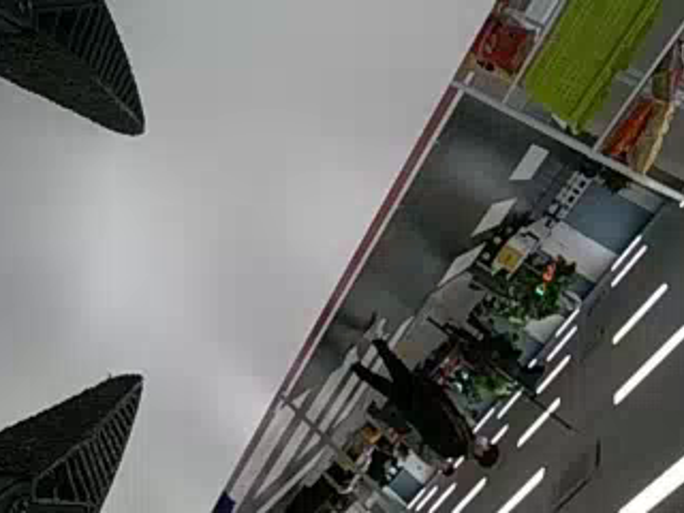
Checking: how far is the spot at pixel (407, 276) from my camera right now, in m? Round it. Leave out the unit.

4.8

need distance the spot at pixel (655, 287) to the spot at pixel (529, 462)
Use m. Round it. Leave out the unit.

3.5

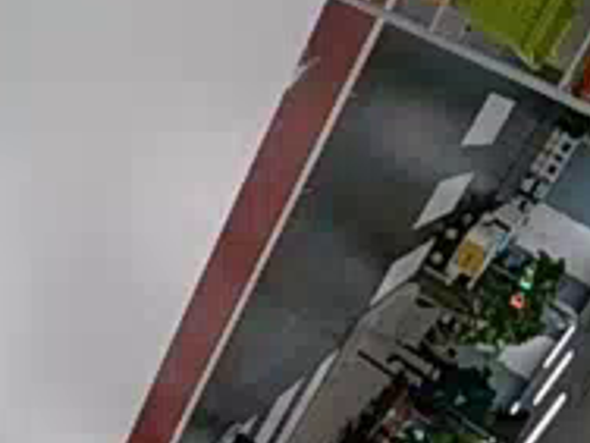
Checking: how far is the spot at pixel (48, 230) from my camera right now, in m? Round it. Leave out the unit.

0.4

need distance the spot at pixel (343, 142) to the spot at pixel (133, 331)
Use m. Round it. Leave out the unit.

3.1

